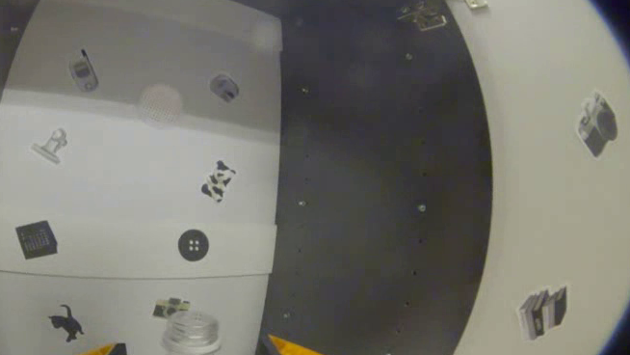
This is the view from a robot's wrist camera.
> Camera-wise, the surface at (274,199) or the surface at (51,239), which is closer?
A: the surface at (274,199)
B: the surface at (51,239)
B: the surface at (51,239)
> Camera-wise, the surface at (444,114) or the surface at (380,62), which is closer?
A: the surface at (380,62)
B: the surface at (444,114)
B: the surface at (444,114)
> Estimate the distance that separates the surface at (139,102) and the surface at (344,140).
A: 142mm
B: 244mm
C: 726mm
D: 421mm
B: 244mm
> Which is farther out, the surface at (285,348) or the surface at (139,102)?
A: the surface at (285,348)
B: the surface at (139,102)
B: the surface at (139,102)
